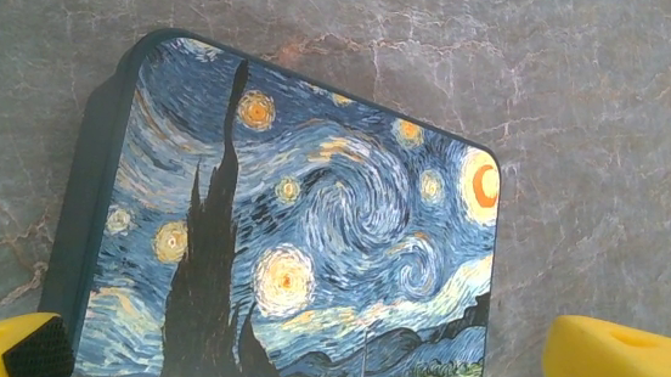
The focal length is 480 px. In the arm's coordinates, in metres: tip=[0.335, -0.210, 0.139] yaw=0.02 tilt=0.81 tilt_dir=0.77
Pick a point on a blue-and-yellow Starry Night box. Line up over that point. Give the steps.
Blue-and-yellow Starry Night box: pixel (269, 281)
Spot straight below the gripper: (194, 294)
Error right in the picture ≈ 0.025 m
Error up in the picture ≈ 0.000 m
Picture right, in the arm's axes = (cos(yaw), sin(yaw)) = (cos(0.02), sin(0.02)) = (1.000, 0.020)
Picture up, in the arm's axes = (-sin(yaw), cos(yaw)) = (-0.020, 1.000)
Move = error right · picture right + error up · picture up = 0.025 · (1.000, 0.020) + 0.000 · (-0.020, 1.000) = (0.025, 0.001) m
Goal = tip + move = (0.335, -0.210) + (0.025, 0.001) = (0.360, -0.209) m
Length of the move = √(0.025² + 0.001²) = 0.025 m
Lined up to begin with (within 0.02 m)? 0.025 ≥ 0.02, so no
